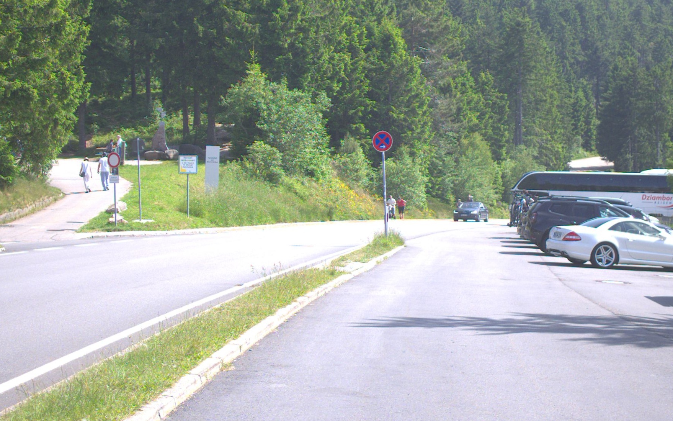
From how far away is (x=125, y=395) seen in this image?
29.0 feet

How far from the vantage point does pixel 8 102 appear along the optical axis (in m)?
46.4

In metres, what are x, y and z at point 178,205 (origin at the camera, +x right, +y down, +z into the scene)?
(-7.03, -0.20, 58.56)

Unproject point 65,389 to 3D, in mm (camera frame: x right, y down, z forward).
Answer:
(-1886, 1237, 9132)

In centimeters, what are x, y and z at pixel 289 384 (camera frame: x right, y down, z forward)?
(-37, 136, 1030)

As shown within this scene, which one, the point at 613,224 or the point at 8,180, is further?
the point at 8,180

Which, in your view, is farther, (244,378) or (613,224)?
(613,224)

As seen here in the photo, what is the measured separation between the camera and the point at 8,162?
173ft

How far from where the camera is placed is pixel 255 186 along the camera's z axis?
69.1m

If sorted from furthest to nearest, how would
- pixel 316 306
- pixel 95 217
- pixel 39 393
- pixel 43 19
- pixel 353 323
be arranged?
pixel 43 19 > pixel 95 217 > pixel 316 306 > pixel 353 323 > pixel 39 393

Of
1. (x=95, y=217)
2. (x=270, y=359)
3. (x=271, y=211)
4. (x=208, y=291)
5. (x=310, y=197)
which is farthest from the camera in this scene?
(x=310, y=197)

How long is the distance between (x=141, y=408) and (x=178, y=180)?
58658 millimetres

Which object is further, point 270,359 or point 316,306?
point 316,306

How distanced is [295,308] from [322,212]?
5912cm

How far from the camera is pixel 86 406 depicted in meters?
8.17

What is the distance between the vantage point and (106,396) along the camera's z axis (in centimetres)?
851

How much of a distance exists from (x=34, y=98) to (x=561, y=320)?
34.1 m

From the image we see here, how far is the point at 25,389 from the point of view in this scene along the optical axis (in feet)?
32.1

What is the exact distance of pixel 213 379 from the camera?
999 centimetres

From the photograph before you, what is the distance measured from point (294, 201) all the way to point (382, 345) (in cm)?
6007

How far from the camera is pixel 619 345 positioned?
532 inches

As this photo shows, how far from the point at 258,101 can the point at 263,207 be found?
15.6 metres

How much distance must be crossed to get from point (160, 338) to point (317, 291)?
546 cm
